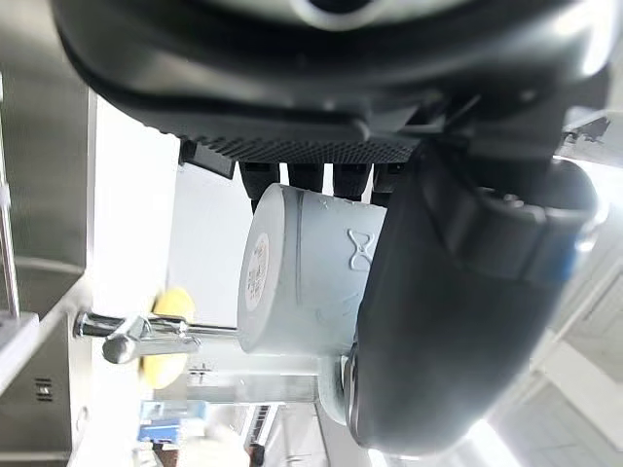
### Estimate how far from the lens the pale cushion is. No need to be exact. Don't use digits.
Not in this picture

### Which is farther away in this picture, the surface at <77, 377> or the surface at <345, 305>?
The surface at <77, 377>

